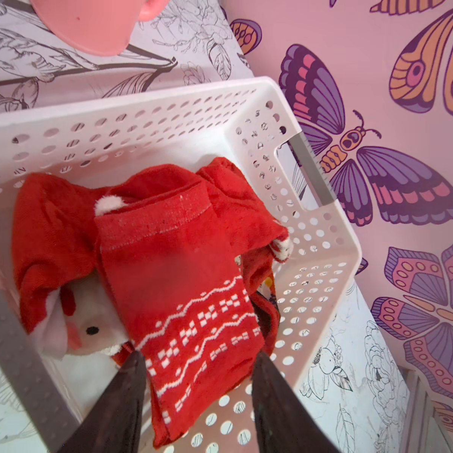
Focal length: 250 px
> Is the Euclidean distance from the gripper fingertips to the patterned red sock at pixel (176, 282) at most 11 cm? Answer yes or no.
yes
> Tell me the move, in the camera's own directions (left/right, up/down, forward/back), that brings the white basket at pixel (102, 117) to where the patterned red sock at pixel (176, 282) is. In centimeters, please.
right: 4.5 cm / down: 9.0 cm / back: 1.0 cm
